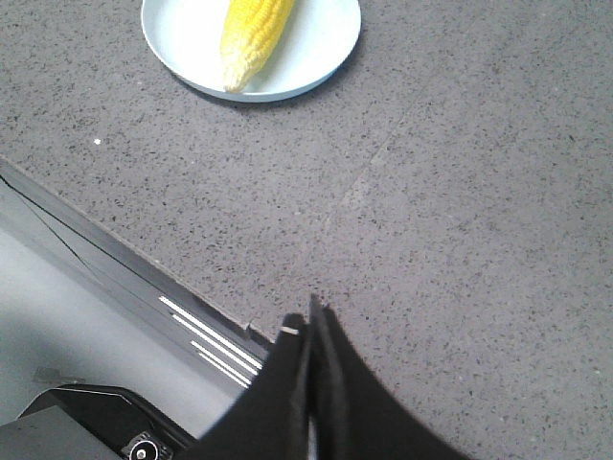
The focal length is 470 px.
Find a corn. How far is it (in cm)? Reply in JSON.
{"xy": [254, 24], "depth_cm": 35.8}
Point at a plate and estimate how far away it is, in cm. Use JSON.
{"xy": [182, 29], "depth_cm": 40.9}
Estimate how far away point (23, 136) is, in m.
0.353
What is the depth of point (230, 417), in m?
0.072
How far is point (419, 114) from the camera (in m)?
0.390
